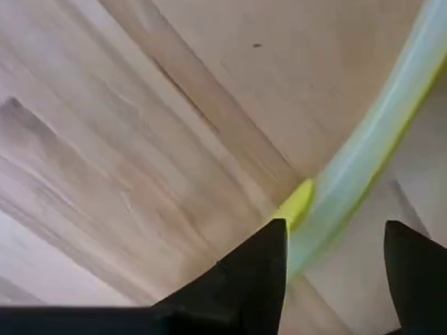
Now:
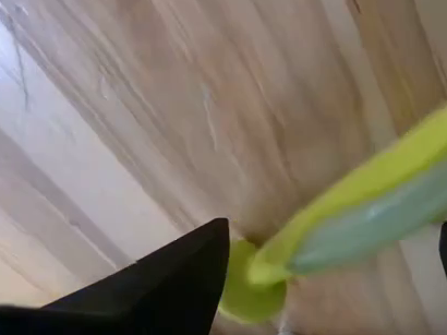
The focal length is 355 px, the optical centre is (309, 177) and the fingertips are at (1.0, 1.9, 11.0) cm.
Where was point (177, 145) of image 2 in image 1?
[113, 237]
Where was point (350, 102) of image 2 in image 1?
[234, 189]
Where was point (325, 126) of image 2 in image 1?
[222, 207]
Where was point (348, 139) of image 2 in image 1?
[241, 212]
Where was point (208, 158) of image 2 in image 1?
[140, 242]
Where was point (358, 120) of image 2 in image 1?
[243, 199]
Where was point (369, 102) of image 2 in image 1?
[246, 186]
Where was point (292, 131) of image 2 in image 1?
[200, 215]
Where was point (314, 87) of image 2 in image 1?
[206, 184]
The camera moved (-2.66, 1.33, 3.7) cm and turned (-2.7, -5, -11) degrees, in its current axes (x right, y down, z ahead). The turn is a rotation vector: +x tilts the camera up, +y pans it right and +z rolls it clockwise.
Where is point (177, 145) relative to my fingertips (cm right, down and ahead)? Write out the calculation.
In image 1: (113, 237)
Lens distortion: small
Corrected for the turn = (113, 237) rotated by (2.7, 5, 11) degrees = (146, 184)
Parallax in y = 184 − 145 = 39 px
Pixels from centre = 184 − 177 = 7 px
Depth = (focal length × move down − pixels from centre × move ahead) ÷ parallax = (355 × 1.33 − 7 × 3.7) ÷ 39 = (472.15 − 25.9) ÷ 39 = 446.25 ÷ 39 = 11.4 cm
Right of the camera = (x − centre x) × depth ÷ focal length = (177 − 309) × 11.4 ÷ 355 = -4.2 cm
Down from the camera = (y − centre y) × depth ÷ focal length = (145 − 177) × 11.4 ÷ 355 = -1.0 cm
From the fingertips = (right, down, depth) − fingertips = (-4.2, -1.0, 11.4) − (1.0, 1.9, 11.0) = (-5.2, -2.9, 0.4) cm
Between the fingers? no
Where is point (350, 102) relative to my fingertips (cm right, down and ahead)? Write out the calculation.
In image 1: (234, 189)
Lens distortion: small
Corrected for the turn = (234, 189) rotated by (2.7, 5, 11) degrees = (266, 161)
Parallax in x = 266 − 350 = -84 px
Pixels from centre = 266 − 309 = -43 px
Depth = (focal length × move right − pixels from centre × move ahead) ÷ parallax = (355 × (-2.66) − (-43) × 3.7) ÷ (-84) = (-944.3 − (-159.1)) ÷ (-84) = -785.2 ÷ (-84) = 9.3 cm
Right of the camera = (x − centre x) × depth ÷ focal length = (350 − 309) × 9.3 ÷ 355 = 1.1 cm
Down from the camera = (y − centre y) × depth ÷ focal length = (102 − 177) × 9.3 ÷ 355 = -2.0 cm
From the fingertips = (right, down, depth) − fingertips = (1.1, -2.0, 9.3) − (1.0, 1.9, 11.0) = (0.1, -3.9, -1.7) cm
Between the fingers? no
